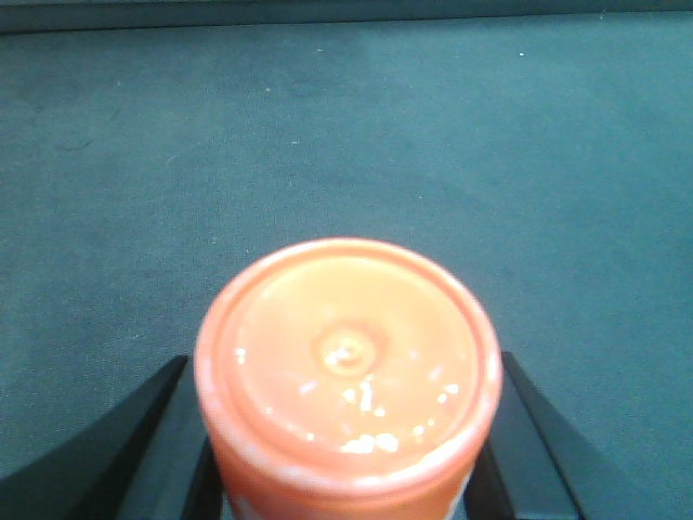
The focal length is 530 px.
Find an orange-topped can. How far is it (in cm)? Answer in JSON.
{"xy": [348, 358], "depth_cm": 8.4}
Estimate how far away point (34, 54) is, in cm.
76.4
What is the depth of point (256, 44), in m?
0.808
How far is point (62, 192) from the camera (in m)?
0.593
